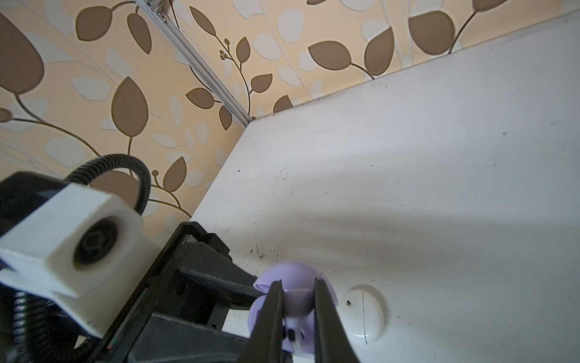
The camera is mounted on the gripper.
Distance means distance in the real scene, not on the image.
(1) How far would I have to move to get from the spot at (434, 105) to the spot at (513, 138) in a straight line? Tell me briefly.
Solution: Close to 0.127 m.
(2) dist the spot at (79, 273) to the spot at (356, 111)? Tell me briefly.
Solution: About 0.481 m apart.
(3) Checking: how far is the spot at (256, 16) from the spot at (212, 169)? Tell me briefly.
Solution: Approximately 0.470 m.
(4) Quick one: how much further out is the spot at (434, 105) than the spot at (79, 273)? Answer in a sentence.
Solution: It's 0.278 m farther away.
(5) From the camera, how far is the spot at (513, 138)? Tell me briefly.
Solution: Depth: 0.259 m.
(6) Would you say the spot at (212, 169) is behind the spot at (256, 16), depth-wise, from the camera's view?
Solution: yes
